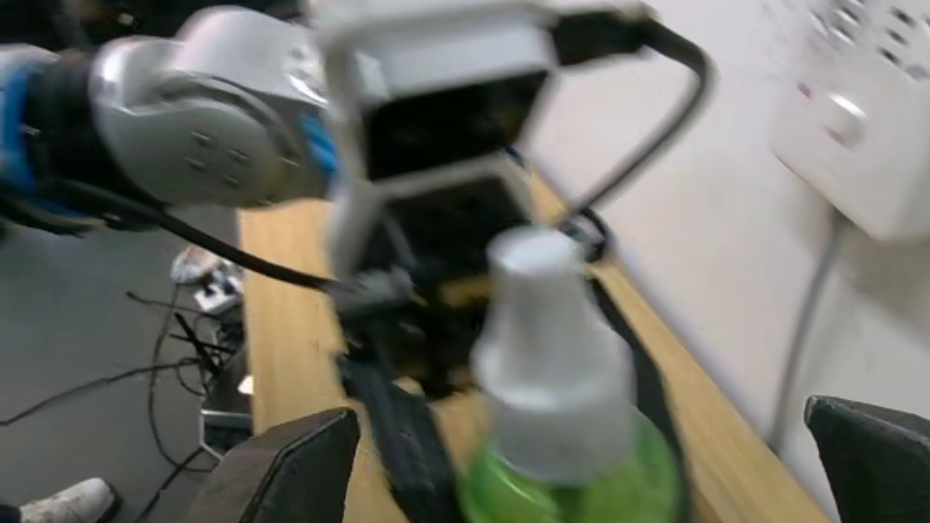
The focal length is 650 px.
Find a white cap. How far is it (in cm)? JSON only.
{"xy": [555, 374], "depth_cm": 10.9}
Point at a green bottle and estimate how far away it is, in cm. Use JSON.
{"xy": [570, 488], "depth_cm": 12.1}
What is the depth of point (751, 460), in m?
0.373
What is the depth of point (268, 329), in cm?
47.5
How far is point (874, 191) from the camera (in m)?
0.238
